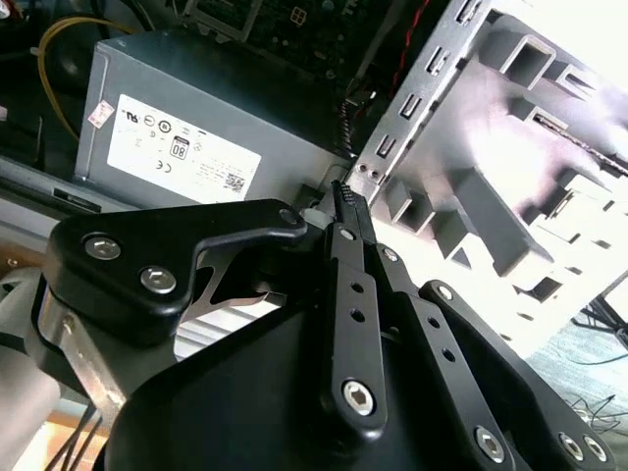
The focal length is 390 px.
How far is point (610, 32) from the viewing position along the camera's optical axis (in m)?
0.308

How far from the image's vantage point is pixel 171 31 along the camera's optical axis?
258 millimetres

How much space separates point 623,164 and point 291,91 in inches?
12.01

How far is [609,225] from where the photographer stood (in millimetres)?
404

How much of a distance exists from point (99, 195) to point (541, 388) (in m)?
0.227

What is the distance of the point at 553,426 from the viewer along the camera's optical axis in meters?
0.080

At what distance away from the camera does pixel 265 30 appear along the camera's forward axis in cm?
30.3

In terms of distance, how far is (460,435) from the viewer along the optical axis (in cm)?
6.6

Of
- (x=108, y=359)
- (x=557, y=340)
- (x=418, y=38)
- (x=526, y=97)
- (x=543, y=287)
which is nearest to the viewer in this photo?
(x=108, y=359)

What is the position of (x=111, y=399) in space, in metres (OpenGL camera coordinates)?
(-0.035, -0.030, -0.068)

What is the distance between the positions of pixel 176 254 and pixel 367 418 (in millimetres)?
50

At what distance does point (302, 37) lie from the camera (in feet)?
1.003

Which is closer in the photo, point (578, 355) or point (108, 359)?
point (108, 359)

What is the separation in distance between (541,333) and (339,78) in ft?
1.333

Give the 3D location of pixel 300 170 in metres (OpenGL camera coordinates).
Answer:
(-0.007, 0.034, -0.215)

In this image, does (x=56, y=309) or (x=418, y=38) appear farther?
(x=418, y=38)

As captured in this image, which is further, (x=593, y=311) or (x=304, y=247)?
(x=593, y=311)

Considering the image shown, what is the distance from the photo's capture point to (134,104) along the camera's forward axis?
199 mm

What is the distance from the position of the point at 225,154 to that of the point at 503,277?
0.200 metres

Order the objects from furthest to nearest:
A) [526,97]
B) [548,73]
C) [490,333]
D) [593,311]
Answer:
[593,311], [526,97], [548,73], [490,333]

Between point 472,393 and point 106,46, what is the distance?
0.209 metres

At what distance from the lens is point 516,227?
28.1cm

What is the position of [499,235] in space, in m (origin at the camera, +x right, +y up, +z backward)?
(0.140, -0.003, -0.289)
